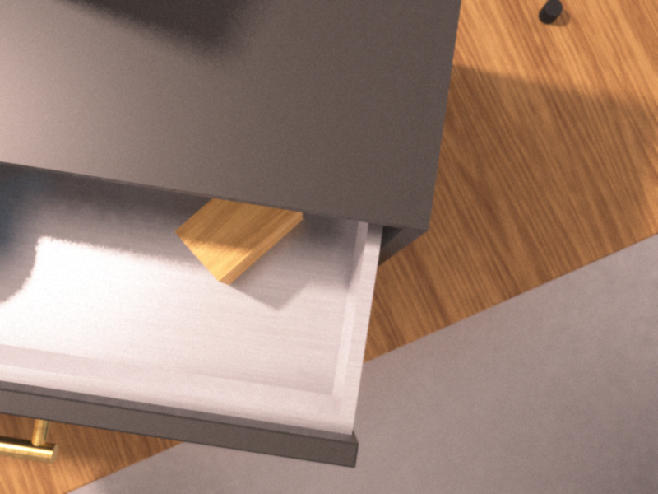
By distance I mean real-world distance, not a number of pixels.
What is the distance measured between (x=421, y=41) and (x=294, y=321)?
0.705ft

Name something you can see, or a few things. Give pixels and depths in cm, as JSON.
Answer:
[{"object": "cap", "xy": [550, 11], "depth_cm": 68.9}]

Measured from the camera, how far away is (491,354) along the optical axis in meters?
1.299

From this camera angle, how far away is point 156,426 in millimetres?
366

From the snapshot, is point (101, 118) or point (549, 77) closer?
point (101, 118)

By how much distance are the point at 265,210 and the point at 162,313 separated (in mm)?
111

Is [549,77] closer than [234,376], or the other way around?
[234,376]

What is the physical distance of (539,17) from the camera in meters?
0.707

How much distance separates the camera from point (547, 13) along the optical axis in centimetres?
68.8

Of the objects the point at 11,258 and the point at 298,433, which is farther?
the point at 11,258

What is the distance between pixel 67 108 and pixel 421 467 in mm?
1053

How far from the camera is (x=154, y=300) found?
1.664ft

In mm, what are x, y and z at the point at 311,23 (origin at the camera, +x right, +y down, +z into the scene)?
(-9, -111, 373)

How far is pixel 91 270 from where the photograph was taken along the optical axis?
0.508m

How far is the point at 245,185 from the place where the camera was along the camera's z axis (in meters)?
0.365

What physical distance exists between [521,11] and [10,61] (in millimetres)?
496

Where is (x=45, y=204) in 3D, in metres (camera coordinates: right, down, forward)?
(-0.192, -0.029, 0.511)

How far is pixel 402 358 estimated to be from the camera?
4.247 ft
